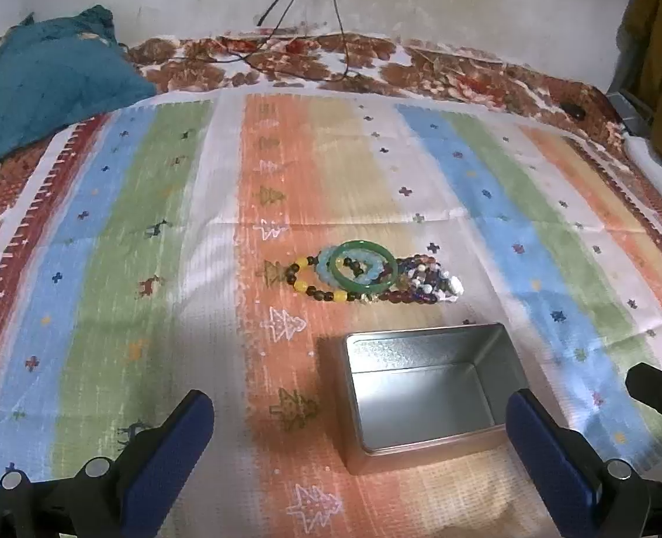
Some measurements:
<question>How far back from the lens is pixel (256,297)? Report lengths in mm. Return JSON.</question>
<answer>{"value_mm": 349}</answer>
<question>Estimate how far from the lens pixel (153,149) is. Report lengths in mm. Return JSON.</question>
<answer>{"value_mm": 525}</answer>
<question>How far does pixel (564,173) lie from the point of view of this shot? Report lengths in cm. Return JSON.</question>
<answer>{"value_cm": 66.2}</answer>
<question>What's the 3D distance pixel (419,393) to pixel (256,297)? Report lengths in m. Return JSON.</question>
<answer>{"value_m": 0.180}</answer>
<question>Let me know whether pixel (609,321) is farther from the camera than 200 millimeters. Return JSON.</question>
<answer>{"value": true}</answer>
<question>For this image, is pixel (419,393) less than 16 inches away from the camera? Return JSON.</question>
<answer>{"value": true}</answer>
